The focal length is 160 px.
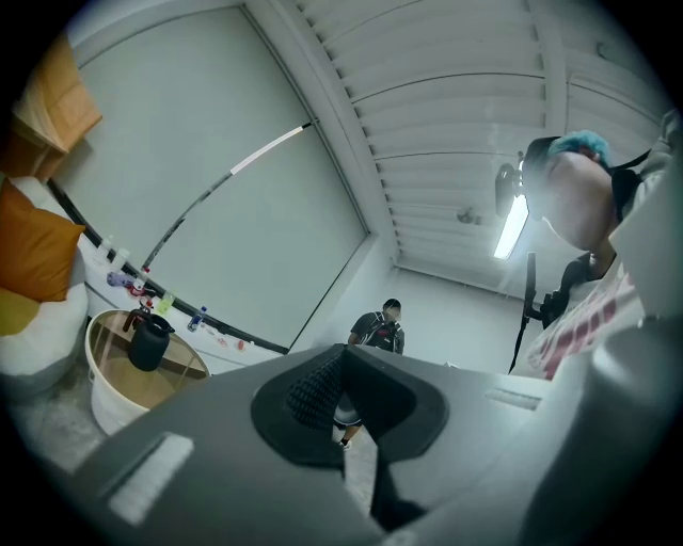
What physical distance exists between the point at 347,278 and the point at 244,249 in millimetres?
1416

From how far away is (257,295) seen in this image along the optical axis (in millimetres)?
1433

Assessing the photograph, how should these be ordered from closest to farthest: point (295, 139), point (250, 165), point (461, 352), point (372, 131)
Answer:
point (250, 165), point (295, 139), point (372, 131), point (461, 352)

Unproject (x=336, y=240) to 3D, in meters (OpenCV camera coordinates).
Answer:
(-0.080, -0.391, 2.133)

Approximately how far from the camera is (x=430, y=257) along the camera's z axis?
287.2 cm

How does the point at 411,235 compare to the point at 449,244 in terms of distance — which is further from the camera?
the point at 411,235

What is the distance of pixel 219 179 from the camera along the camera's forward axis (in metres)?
0.939

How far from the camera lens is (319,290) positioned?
2.099 m

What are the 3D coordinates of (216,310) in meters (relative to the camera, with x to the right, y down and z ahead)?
(-1.071, 0.351, 1.138)

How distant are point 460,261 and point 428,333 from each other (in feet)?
4.528

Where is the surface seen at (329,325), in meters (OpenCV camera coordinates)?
(-0.180, 0.754, 2.078)

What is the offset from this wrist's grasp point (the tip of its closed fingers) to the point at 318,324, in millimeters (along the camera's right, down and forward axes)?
(-321, 665, 1903)

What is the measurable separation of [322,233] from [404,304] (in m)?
2.014

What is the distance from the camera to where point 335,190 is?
1.899 metres

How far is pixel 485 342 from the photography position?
203.6 cm

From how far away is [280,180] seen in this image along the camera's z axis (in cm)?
132.6

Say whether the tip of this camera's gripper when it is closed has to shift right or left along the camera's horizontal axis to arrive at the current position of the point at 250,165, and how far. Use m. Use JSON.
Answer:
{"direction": "left", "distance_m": 0.768}

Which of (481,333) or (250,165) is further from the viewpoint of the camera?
(481,333)

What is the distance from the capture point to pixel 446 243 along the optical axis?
2.364 metres

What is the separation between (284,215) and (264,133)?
78.0 cm

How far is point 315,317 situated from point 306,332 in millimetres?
225

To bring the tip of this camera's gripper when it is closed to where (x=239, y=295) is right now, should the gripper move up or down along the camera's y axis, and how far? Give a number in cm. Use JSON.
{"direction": "down", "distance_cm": 18.4}

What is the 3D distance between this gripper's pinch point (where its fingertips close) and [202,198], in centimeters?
140.3

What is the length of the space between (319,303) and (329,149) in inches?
76.95

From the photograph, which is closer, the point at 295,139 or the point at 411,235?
the point at 295,139

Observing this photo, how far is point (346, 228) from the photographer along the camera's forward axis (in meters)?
2.231

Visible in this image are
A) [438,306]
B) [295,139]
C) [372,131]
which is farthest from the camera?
[438,306]
